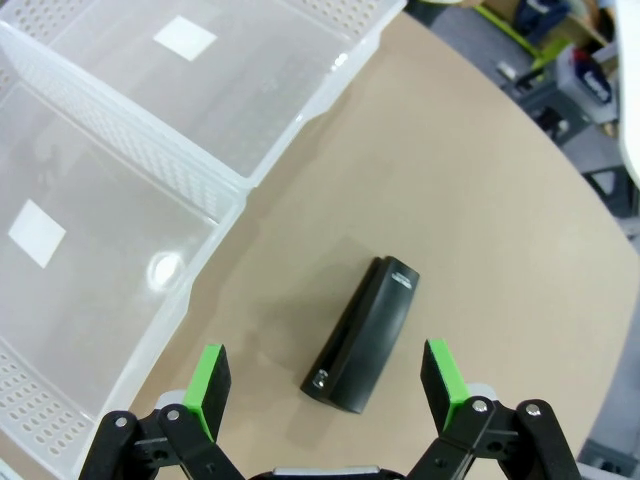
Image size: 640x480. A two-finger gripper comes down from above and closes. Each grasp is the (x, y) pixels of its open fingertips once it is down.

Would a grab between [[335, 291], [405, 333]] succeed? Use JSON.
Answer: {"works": true}

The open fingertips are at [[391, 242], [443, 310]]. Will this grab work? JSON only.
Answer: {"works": false, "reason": "slips"}

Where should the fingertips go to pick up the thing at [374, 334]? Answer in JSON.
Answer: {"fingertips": [[322, 300], [407, 344]]}

